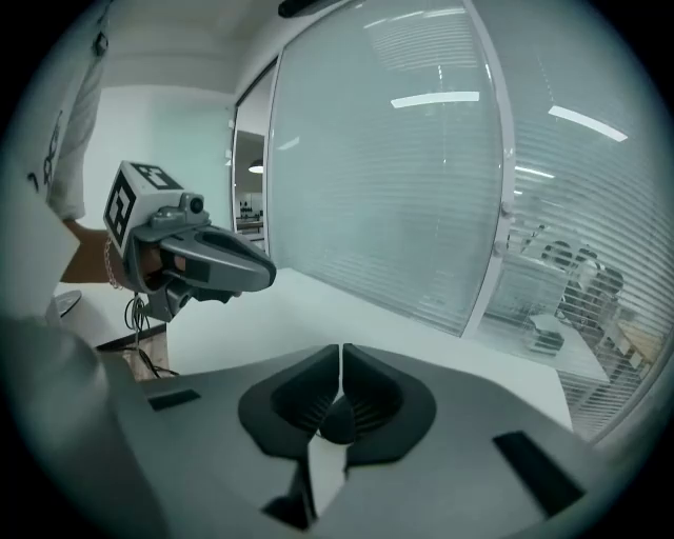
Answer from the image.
the spot at <361, 298> distance to camera: 60.8 centimetres
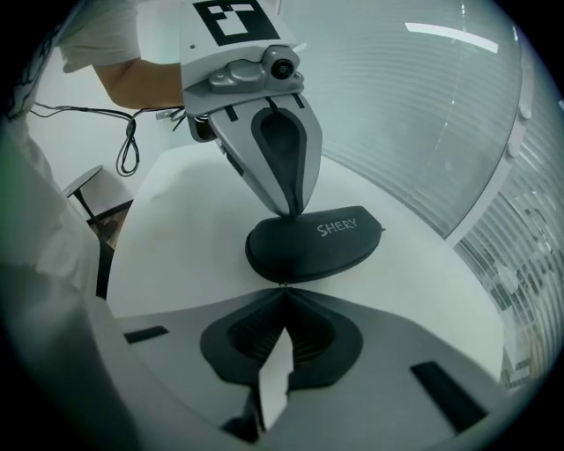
the spot at <336, 265> distance to camera: 11.3 centimetres
